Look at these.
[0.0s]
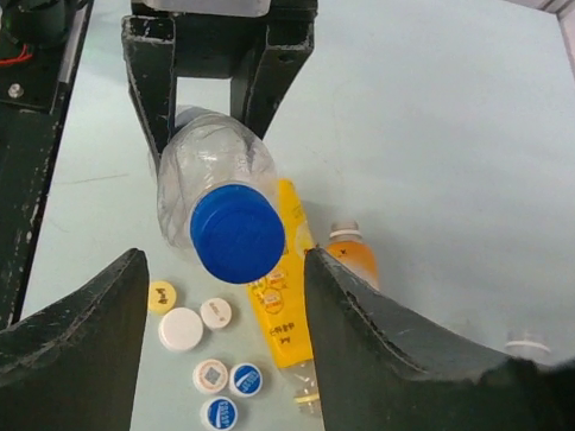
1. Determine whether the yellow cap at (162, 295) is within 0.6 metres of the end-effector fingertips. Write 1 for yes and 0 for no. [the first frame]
1
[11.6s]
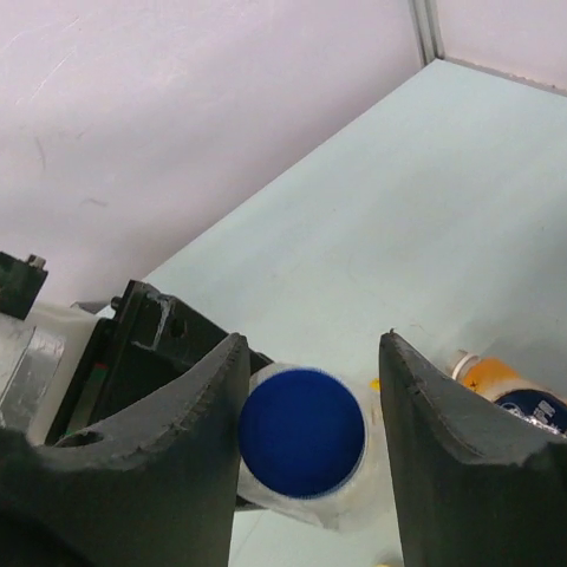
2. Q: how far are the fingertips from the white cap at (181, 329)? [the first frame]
0.333 metres
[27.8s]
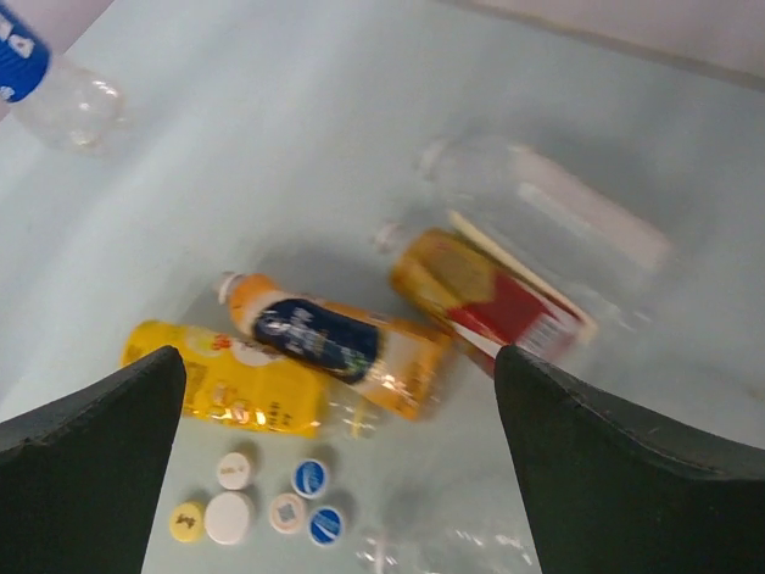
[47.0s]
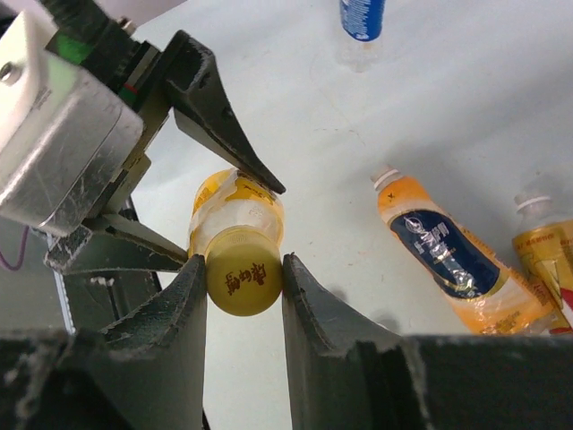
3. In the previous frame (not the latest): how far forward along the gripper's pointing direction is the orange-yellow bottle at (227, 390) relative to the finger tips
0.122 metres
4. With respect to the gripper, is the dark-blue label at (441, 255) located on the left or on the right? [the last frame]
Right
